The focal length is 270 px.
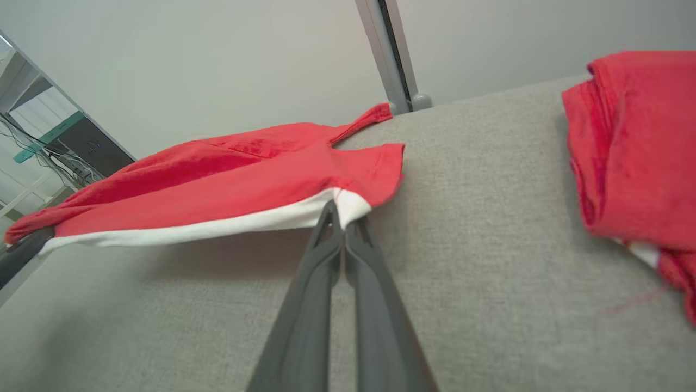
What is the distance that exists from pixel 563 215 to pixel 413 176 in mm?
97

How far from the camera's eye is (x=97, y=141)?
174.3 centimetres

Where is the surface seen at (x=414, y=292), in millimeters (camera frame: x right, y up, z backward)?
(36, -53, -142)

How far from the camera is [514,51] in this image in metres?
0.462

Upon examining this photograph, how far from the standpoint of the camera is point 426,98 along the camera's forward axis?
0.553 meters

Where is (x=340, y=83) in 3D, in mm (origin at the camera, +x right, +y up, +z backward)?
(-13, 239, -576)

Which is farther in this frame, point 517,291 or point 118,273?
point 118,273

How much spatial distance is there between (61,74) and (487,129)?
1175 millimetres

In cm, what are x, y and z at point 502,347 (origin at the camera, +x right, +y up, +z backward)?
(6.6, -6.5, -11.1)

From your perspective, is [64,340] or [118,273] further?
[118,273]

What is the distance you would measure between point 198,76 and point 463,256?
0.745 metres

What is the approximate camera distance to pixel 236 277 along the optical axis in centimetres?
20.0

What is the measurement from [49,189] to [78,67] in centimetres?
189.6

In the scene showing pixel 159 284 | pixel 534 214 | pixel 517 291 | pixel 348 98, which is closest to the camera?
pixel 517 291

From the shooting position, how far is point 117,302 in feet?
0.787

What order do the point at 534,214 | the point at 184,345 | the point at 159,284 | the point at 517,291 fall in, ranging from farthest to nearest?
the point at 159,284 > the point at 184,345 > the point at 534,214 > the point at 517,291

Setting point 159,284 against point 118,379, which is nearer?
point 118,379

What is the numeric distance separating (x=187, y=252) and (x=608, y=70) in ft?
1.173

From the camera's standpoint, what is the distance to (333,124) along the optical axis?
65.4 cm

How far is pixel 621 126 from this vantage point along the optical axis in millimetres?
132

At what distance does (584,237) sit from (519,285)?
0.042 m

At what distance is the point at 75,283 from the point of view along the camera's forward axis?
0.995 ft

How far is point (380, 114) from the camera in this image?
0.314 metres
